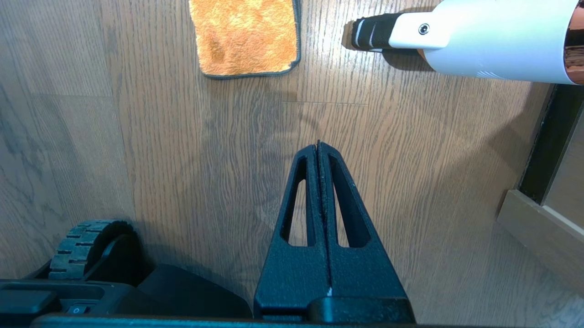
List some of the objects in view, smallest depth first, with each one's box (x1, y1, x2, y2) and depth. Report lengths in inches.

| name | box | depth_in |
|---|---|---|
| white handheld device | [351, 0, 584, 84] | 7.9 |
| orange cloth | [189, 0, 299, 76] | 15.5 |

